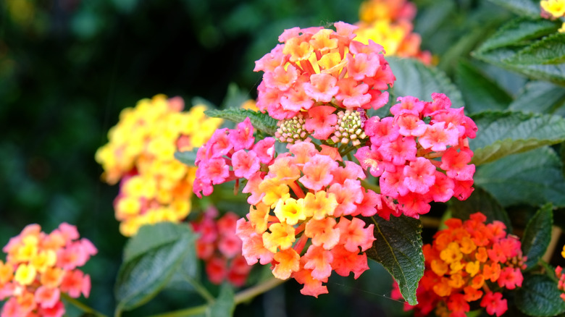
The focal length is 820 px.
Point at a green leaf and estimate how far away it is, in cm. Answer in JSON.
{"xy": [399, 251], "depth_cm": 19.1}
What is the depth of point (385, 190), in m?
0.183
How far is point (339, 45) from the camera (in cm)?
20.0
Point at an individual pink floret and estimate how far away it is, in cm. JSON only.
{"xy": [321, 87], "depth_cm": 19.2}
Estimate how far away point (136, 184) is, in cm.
28.5
